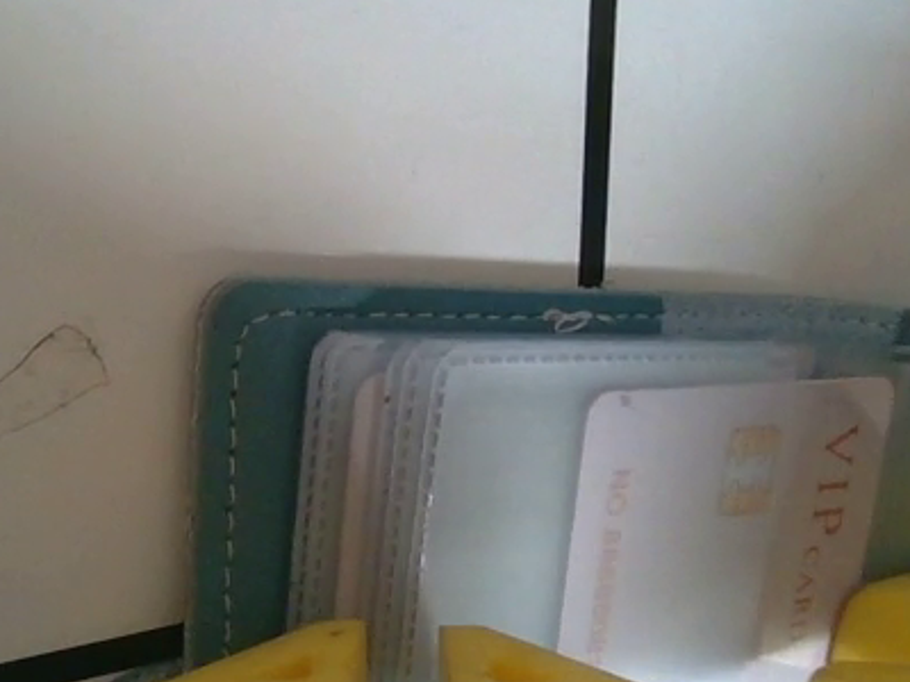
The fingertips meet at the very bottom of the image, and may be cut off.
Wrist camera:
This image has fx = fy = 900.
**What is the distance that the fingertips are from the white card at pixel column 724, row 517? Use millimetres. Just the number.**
44

